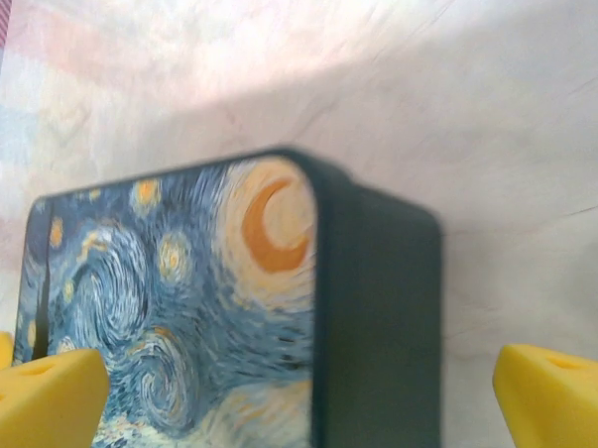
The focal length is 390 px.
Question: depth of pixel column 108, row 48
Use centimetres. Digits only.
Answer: 32.3

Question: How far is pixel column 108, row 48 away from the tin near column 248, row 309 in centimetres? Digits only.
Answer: 32.6

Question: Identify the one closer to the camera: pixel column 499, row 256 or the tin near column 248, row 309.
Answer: tin near column 248, row 309

